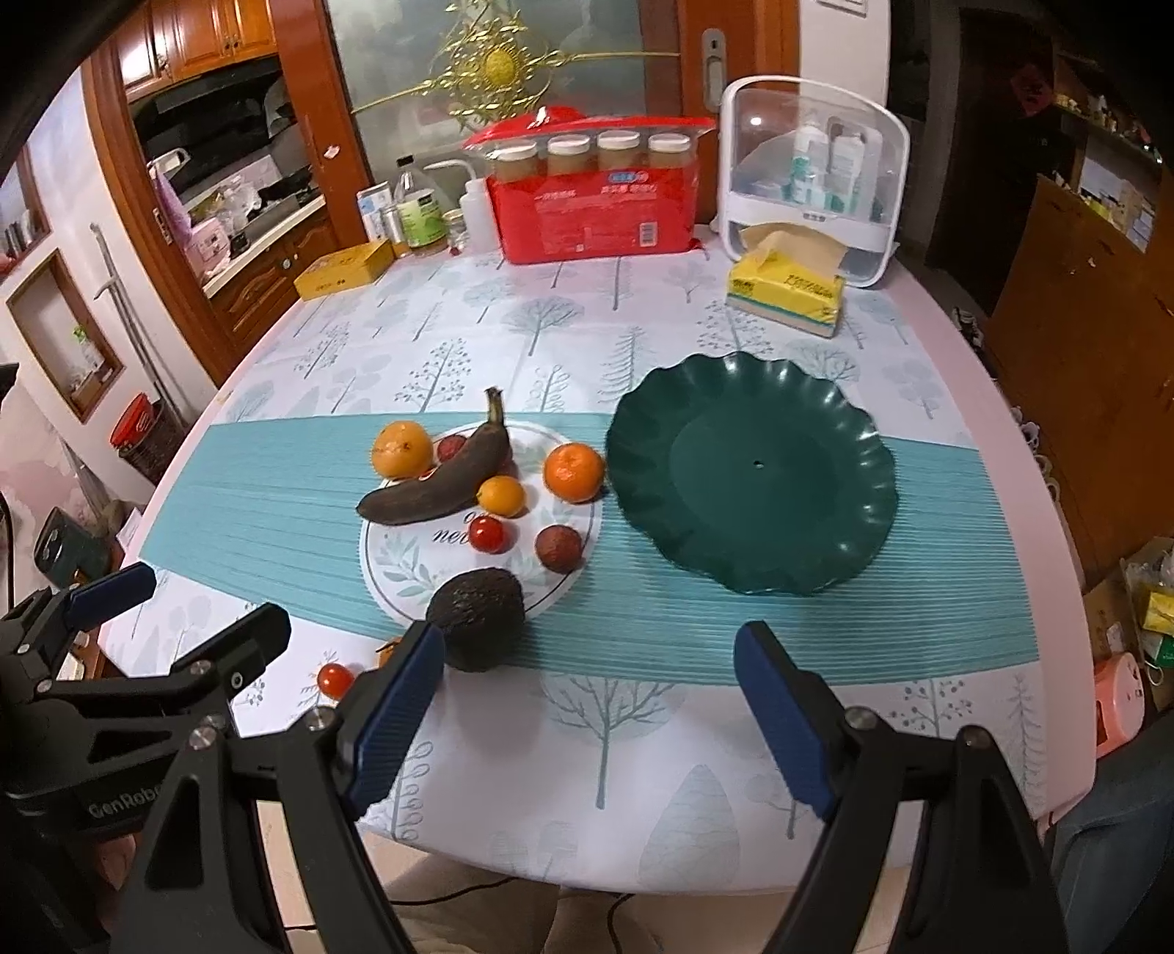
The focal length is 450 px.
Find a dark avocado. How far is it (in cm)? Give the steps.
Position in the image: (478, 607)
Edges: (459, 574), (502, 663)
Apparent size = sqrt((502 - 459)^2 + (663 - 574)^2) = 99 px
Physical size: about 5.8 cm
Distance from the camera = focal length * physical size / apparent size = 450 * 5.8 / 99 = 26.4 cm
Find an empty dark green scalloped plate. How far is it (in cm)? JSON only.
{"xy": [753, 470], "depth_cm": 33.8}
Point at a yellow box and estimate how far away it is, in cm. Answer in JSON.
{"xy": [345, 268], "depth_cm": 61.7}
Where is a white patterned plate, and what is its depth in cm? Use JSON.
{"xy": [412, 566], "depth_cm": 32.4}
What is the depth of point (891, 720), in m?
0.22
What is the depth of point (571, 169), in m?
0.46
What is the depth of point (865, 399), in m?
0.38
